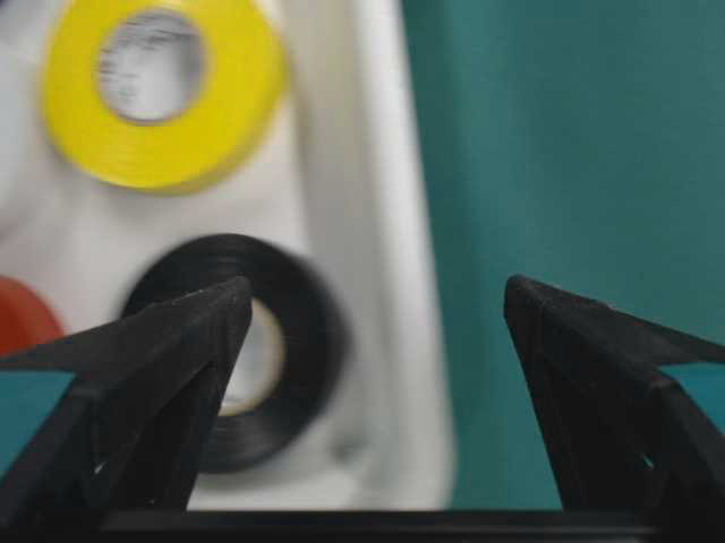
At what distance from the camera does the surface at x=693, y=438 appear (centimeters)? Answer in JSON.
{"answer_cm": 8.6}
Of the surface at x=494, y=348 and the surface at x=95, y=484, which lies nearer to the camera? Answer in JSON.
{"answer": "surface at x=95, y=484"}
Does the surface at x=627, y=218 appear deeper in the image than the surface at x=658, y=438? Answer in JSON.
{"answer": true}
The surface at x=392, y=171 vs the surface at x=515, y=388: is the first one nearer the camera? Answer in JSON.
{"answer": true}
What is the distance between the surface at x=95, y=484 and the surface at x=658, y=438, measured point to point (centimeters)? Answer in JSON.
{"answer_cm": 7.7}
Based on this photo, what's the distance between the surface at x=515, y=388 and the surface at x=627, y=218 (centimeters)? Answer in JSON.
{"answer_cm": 5.9}
